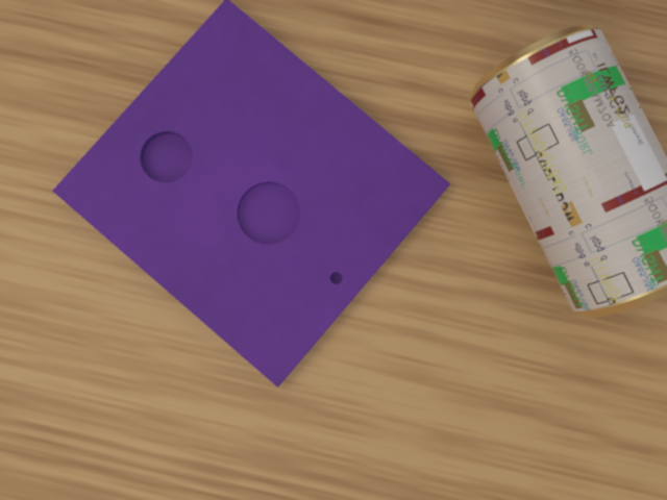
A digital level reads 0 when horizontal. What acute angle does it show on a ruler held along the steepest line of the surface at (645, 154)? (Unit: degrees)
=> approximately 24 degrees
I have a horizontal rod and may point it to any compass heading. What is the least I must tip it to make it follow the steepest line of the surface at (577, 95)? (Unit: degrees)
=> approximately 6 degrees
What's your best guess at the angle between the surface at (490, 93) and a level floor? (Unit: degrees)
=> approximately 64 degrees
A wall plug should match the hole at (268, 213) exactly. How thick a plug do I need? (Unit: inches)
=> approximately 1.3 inches
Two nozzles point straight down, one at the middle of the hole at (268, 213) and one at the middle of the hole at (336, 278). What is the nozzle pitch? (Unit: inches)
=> approximately 1.9 inches
